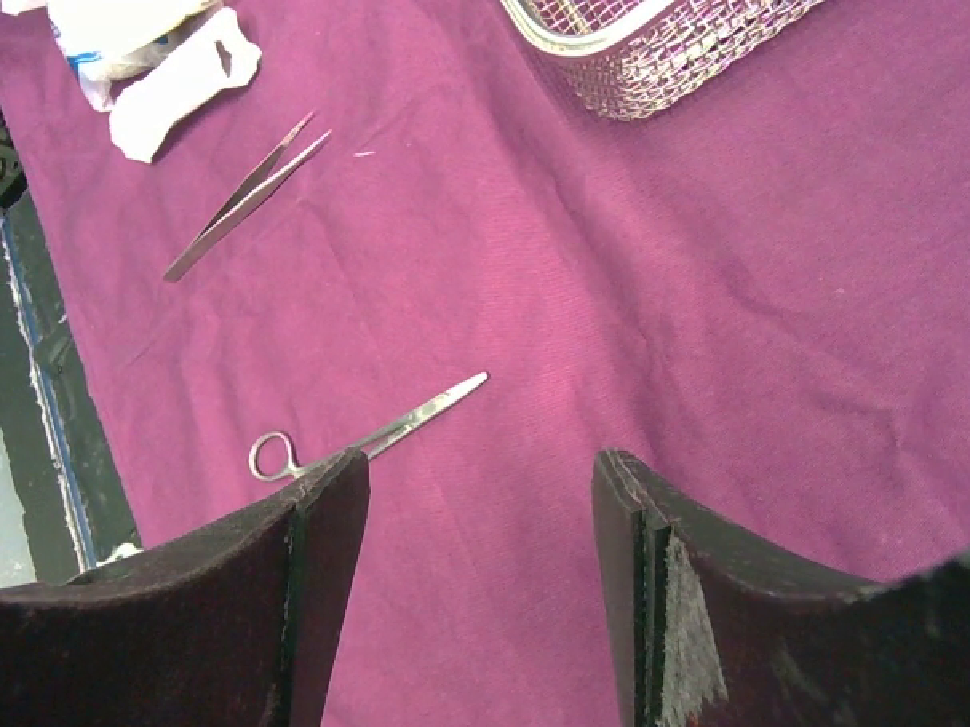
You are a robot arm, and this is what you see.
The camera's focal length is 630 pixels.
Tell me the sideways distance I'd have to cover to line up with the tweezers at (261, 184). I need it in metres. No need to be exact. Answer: 0.12 to the left
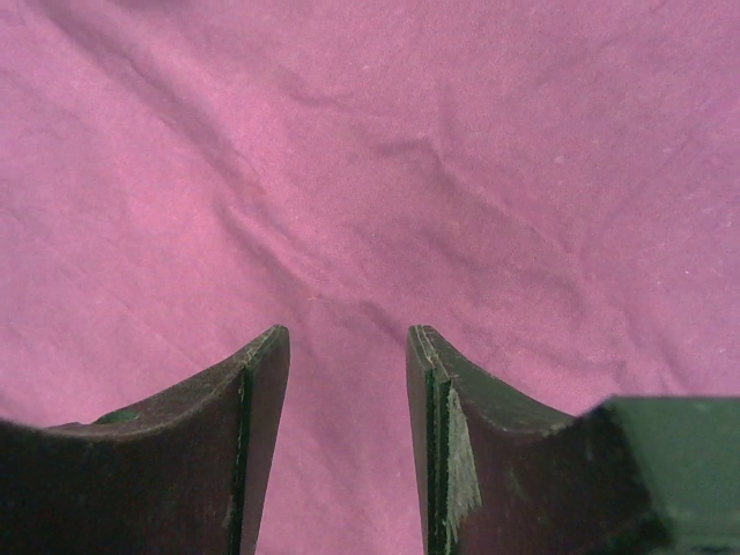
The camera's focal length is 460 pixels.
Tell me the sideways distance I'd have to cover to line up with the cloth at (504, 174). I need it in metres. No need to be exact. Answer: 0.07 to the right
